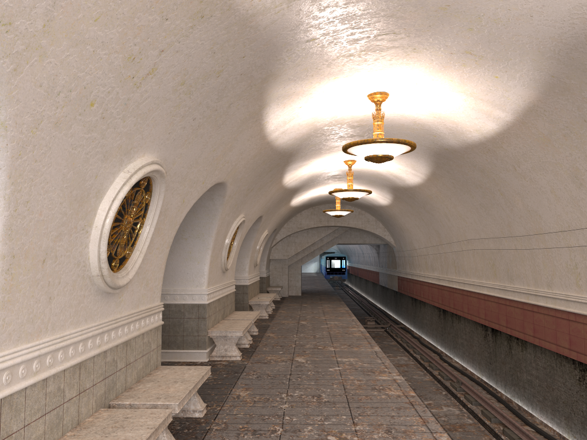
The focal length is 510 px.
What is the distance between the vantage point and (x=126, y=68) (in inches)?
126

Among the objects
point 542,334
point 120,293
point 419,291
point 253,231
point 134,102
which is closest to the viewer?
point 134,102

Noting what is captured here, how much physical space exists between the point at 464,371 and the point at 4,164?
12029 millimetres

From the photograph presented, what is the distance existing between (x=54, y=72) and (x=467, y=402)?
953 centimetres

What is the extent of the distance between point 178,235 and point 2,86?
21.0 feet

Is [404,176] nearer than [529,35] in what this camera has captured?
No

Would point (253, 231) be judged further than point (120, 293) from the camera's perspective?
Yes

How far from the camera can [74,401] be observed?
378 centimetres

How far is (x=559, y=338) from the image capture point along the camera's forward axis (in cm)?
778

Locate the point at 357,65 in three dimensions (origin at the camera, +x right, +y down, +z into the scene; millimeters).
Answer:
(733, -1778, 5828)

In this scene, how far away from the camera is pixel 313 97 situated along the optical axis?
661 cm

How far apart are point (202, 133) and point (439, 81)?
10.1 feet

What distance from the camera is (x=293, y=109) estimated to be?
22.1ft

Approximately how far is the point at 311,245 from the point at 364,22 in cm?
1841

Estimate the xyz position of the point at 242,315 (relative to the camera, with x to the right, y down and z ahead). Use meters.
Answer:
(-1.11, 2.07, 10.97)

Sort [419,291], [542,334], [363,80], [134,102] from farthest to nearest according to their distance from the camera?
[419,291], [542,334], [363,80], [134,102]

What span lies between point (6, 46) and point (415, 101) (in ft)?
19.2

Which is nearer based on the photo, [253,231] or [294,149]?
[294,149]

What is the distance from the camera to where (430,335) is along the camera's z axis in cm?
1643

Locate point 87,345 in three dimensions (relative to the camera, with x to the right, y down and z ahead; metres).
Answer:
(-1.62, 0.99, 4.01)

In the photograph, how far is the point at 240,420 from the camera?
5.51 meters

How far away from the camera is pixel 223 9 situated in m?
3.53

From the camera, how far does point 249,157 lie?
24.8ft
